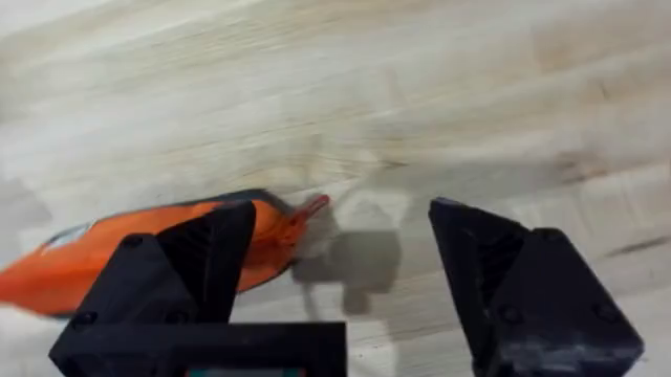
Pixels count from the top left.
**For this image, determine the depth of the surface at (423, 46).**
approximately 33.3cm

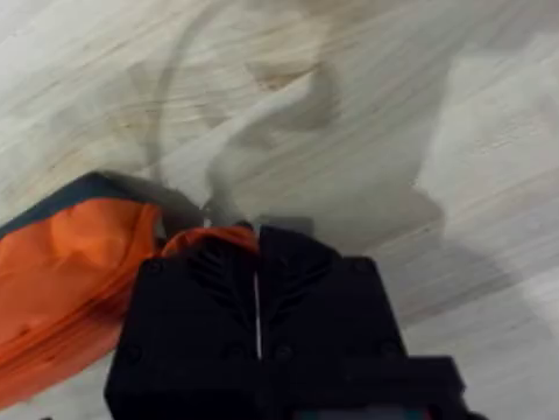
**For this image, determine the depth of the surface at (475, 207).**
approximately 20.8cm

